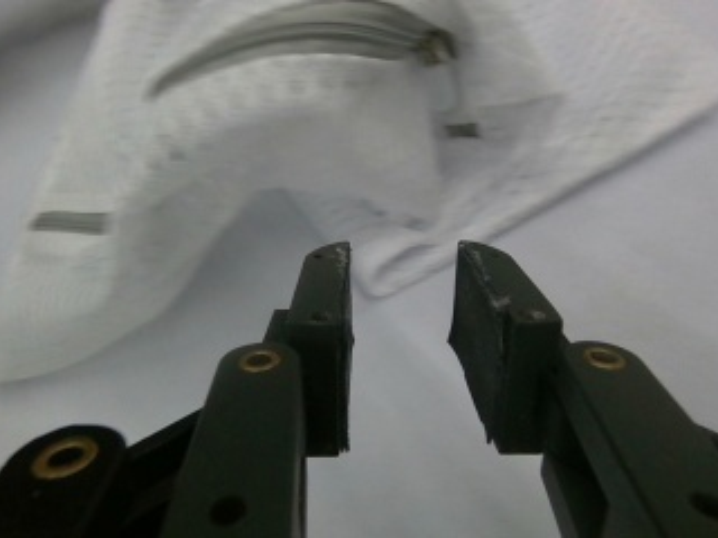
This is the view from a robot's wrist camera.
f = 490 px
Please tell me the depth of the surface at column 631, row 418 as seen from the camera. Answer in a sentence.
It's about 2.4in away.
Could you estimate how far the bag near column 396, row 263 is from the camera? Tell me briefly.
7.1in, roughly.
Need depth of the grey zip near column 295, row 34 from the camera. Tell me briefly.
Depth: 5.4in.
